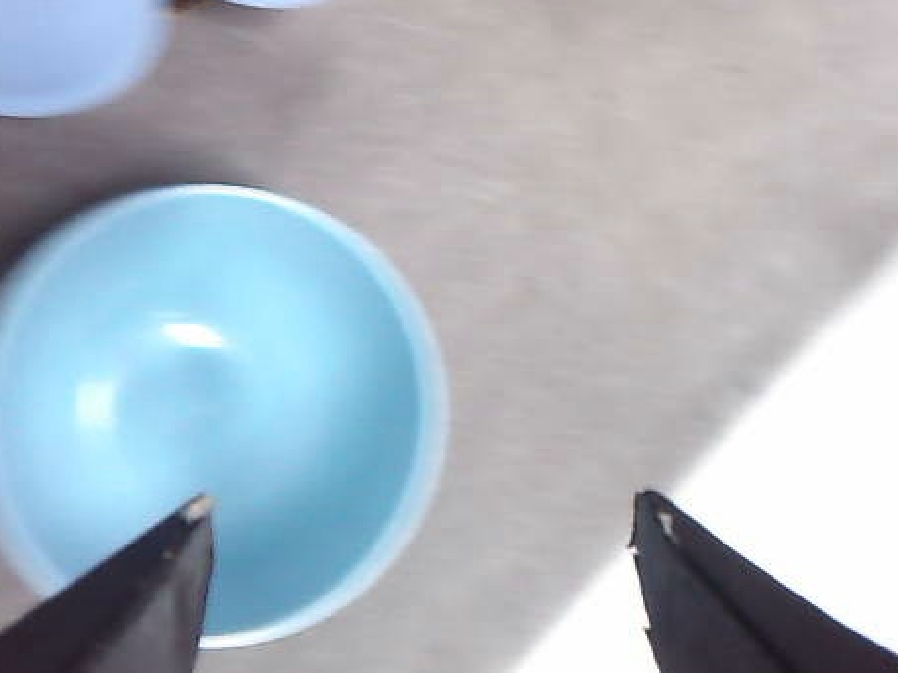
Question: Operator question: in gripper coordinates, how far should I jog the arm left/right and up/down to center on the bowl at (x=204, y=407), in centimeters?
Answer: It's 7.1 cm to the left and 5.7 cm down in the gripper's frame.

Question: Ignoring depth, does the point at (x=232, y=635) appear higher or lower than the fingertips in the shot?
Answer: The point at (x=232, y=635) is lower in the shot.

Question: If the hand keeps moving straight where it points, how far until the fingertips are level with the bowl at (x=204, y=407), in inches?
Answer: Roughly 5.9 in.

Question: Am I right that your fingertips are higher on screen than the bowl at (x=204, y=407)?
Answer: No.

